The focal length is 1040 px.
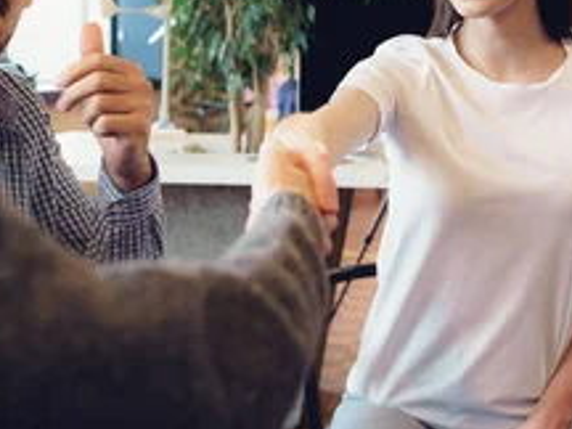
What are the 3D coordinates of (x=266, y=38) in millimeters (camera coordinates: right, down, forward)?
(-65, -583, 3422)

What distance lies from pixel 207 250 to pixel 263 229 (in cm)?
271

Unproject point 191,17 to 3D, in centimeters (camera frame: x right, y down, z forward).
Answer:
(-31, -66, 347)

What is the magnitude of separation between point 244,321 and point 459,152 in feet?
3.60

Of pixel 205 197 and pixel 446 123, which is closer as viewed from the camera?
pixel 446 123

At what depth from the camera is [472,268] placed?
171cm

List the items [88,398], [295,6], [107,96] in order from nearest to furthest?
[88,398] < [107,96] < [295,6]

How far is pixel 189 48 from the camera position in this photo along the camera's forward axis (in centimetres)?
358

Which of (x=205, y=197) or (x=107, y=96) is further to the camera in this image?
(x=205, y=197)

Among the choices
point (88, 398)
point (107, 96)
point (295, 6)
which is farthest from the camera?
point (295, 6)

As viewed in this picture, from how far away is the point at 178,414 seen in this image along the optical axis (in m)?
0.63

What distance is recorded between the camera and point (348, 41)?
3504 mm

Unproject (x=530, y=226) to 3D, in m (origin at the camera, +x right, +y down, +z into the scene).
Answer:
(0.40, 0.02, 1.69)

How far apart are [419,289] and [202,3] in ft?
6.43

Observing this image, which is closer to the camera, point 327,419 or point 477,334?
point 477,334

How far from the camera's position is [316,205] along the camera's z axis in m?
1.04

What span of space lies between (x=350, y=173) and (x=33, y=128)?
1456 millimetres

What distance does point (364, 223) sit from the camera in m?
7.92

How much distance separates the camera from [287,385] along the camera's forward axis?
723 millimetres

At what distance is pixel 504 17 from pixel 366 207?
6945 mm

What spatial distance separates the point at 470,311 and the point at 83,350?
3.89ft

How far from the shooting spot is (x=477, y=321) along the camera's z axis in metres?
1.71

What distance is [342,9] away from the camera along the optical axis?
3498 mm
